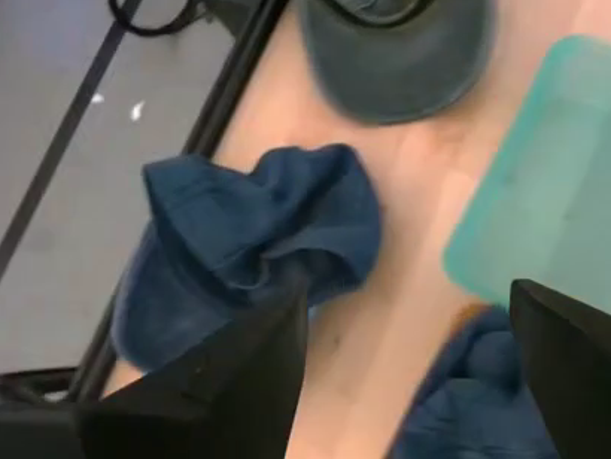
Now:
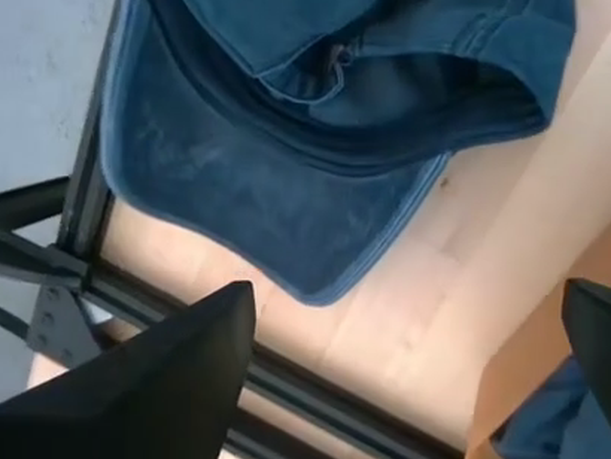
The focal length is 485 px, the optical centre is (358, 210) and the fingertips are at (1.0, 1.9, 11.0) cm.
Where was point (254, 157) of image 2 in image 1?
[213, 326]
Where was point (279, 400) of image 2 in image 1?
out of view
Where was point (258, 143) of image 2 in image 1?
[216, 316]
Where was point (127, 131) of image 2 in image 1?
[132, 307]
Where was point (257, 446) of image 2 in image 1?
out of view
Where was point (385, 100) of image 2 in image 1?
[294, 284]
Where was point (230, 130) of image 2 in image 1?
[199, 306]
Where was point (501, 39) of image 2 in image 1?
[336, 238]
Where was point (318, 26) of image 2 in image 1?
[243, 238]
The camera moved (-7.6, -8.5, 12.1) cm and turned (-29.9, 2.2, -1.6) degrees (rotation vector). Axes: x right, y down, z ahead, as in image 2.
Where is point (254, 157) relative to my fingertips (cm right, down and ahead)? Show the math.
Same point in image 1: (213, 326)
Lens distortion: small
Corrected for the turn = (213, 326) rotated by (29.9, -2.2, 1.6) degrees = (190, 62)
Disparity in y = 62 − 157 = -95 px
Pixels from centre = 62 − 210 = -148 px
Depth = (focal length × move down − pixels from centre × move ahead) / disparity = (485 × (-8.5) − (-148) × 12.1) / (-95) = (-4122.5 − (-1790.8)) / (-95) = -2331.7 / (-95) = 24.5 cm
Right of the camera = (x − centre x) × depth / focal length = (254 − 358) × 24.5 / 485 = -5.3 cm
Down from the camera = (y − centre y) × depth / focal length = (157 − 210) × 24.5 / 485 = -2.7 cm
Offset = (right, down, depth) − fingertips = (-5.3, -2.7, 24.5) − (1.0, 1.9, 11.0) = (-6.3, -4.6, 13.5) cm
Between the fingers? no
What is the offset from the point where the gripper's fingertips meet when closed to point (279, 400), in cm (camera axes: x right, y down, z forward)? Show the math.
Same point in image 1: out of view, so can't triangulate
Depth ≈ 30.6 cm
Right of the camera = (x − centre x) × depth / focal length = (279 − 358) × 30.6 / 485 = -5.0 cm
Down from the camera = (y − centre y) × depth / focal length = (400 − 210) × 30.6 / 485 = 12.0 cm
Offset = (right, down, depth) − fingertips = (-5.0, 12.0, 30.6) − (1.0, 1.9, 11.0) = (-6.0, 10.1, 19.6) cm
Between the fingers? no
